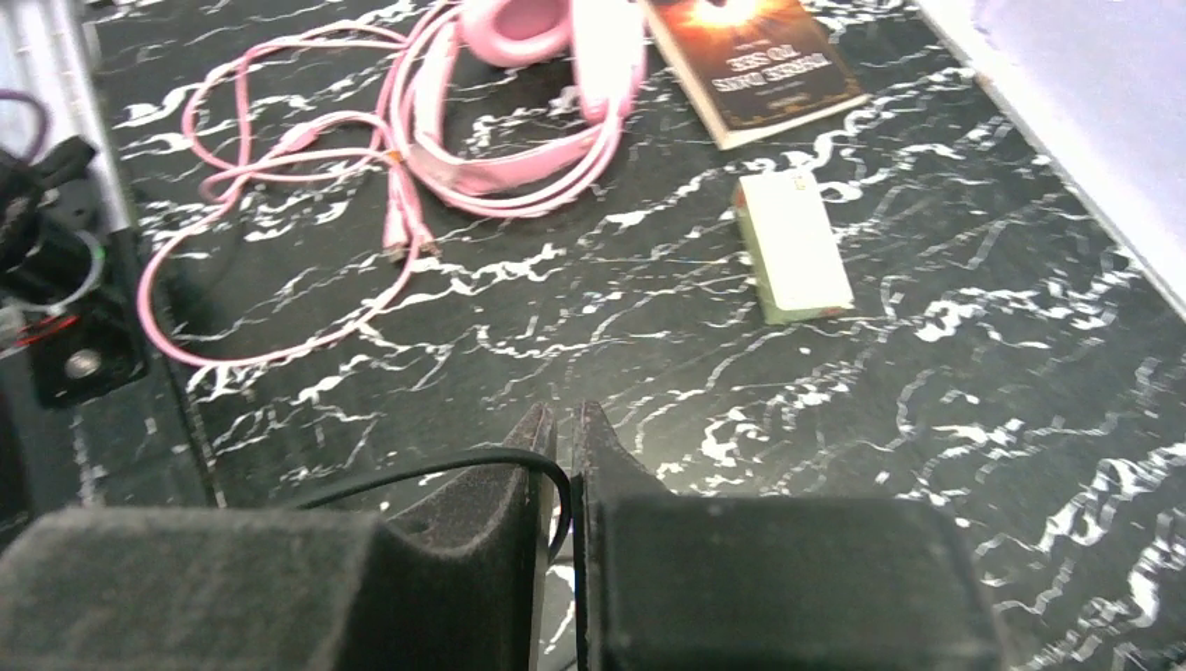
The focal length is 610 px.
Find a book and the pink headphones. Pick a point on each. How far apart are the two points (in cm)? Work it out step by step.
Book: pixel (764, 73), depth ~ 52.4 cm
Pink headphones: pixel (512, 31), depth ~ 49.3 cm
Difference in the image plane ~ 21.6 cm
Depth difference = 52.4 - 49.3 = 3.1 cm
Straight-line distance = sqrt(difference in the image plane**2 + depth difference**2) = sqrt(21.6**2 + 3.1**2) = 21.8 cm
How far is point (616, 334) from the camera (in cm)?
44.9
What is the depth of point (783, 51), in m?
0.535
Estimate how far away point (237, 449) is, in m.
0.412
